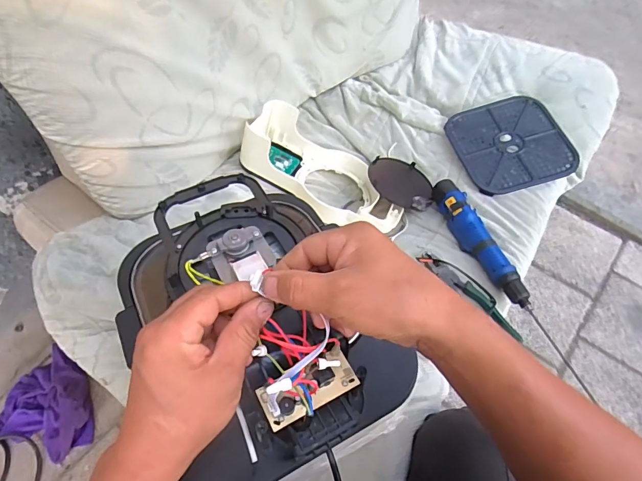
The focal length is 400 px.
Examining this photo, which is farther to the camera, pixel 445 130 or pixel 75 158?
pixel 445 130

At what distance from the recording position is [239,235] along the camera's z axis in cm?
41.6

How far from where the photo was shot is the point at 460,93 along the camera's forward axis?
3.046ft

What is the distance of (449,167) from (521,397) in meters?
0.641

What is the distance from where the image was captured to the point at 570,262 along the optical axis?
1.171 meters

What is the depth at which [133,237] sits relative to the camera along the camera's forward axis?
2.200ft

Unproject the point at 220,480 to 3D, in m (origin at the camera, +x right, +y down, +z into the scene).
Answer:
(-0.091, 0.217, 0.359)

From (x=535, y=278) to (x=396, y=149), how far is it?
56.8 centimetres

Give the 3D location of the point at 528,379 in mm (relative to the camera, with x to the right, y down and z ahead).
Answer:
(141, 95, 284)

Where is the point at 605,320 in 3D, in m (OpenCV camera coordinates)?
(0.728, 0.206, 1.080)

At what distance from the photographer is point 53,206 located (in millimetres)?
749

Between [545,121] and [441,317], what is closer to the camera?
[441,317]

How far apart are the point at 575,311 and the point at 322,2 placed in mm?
978

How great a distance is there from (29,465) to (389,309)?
3.232ft

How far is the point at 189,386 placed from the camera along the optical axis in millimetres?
262

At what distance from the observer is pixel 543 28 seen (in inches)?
69.69

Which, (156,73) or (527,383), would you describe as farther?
(156,73)

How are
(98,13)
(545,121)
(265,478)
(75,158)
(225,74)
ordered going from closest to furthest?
(265,478), (98,13), (75,158), (225,74), (545,121)

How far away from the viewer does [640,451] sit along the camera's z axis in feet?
0.945

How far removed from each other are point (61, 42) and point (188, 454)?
515mm

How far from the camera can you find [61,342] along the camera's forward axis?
0.595 metres

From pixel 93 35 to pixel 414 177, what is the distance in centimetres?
60.9

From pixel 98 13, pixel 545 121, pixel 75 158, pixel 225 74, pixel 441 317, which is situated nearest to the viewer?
pixel 441 317
